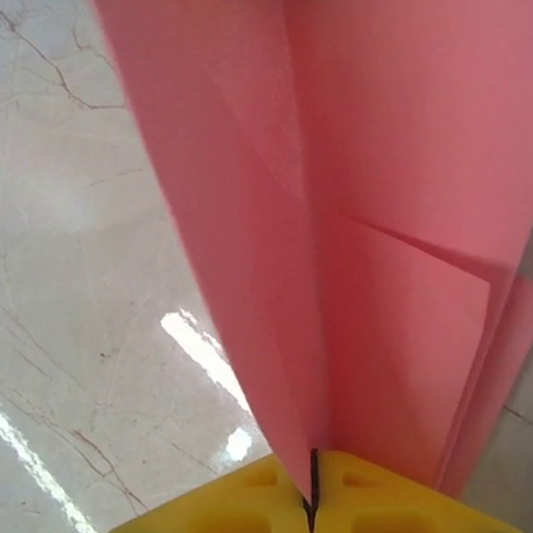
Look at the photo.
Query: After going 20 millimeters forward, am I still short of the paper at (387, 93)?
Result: yes
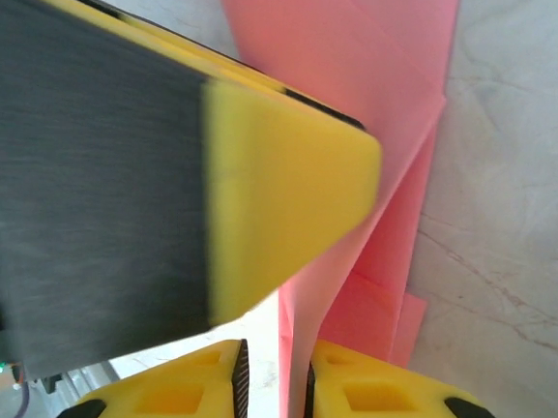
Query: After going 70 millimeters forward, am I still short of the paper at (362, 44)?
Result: no
